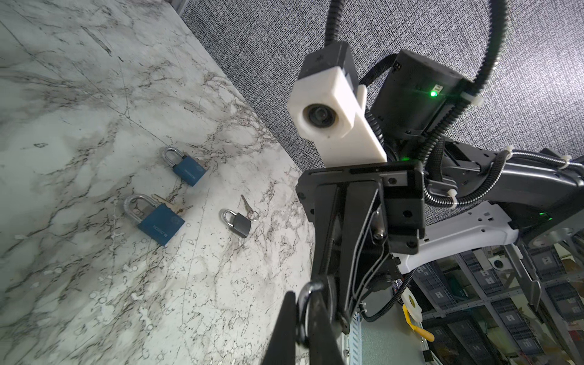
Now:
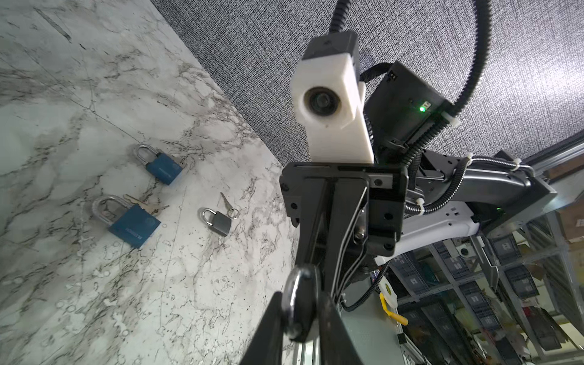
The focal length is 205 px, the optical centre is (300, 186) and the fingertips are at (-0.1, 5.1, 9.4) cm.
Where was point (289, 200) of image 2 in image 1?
[306, 206]
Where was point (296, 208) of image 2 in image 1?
[313, 214]
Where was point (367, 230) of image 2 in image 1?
[386, 229]
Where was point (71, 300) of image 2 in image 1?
[102, 292]
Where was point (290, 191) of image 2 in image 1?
[306, 199]
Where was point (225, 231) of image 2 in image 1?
[245, 233]
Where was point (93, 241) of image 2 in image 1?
[124, 236]
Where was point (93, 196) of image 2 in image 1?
[125, 195]
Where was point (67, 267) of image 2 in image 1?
[100, 261]
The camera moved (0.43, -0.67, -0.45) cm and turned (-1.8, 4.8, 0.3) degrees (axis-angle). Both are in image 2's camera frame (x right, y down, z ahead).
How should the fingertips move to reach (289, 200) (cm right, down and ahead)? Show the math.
Same point in image 1: (306, 206)
Lens distortion: small
With the camera's turn undone = (306, 206) rotated by (1.8, -4.8, -0.3) degrees = (289, 200)
Disparity in x = 289 - 289 = 0 px, too small to triangulate
Depth by eye ≈ 17.9 cm
Right of the camera = (x - centre x) × depth / focal length = (289 - 300) × 17.9 / 205 = -1.0 cm
Down from the camera = (y - centre y) × depth / focal length = (200 - 186) × 17.9 / 205 = 1.2 cm
Offset = (right, down, depth) - fingertips = (-1.0, 1.2, 17.9) - (-0.1, 5.1, 9.4) = (-0.9, -3.9, 8.5) cm
Would the fingertips close on that exact spot? no
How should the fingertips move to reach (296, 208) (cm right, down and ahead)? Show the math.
Same point in image 1: (313, 214)
Lens distortion: small
With the camera's turn undone = (313, 214) rotated by (1.8, -4.8, -0.3) degrees = (296, 207)
Disparity in y = 207 - 208 = -1 px, too small to triangulate
Depth by eye ≈ 18.4 cm
Right of the camera ≈ -0.4 cm
Down from the camera ≈ 1.8 cm
Offset = (right, down, depth) - fingertips = (-0.4, 1.8, 18.4) - (-0.1, 5.1, 9.4) = (-0.3, -3.3, 9.0) cm
Would the fingertips close on that exact spot? no
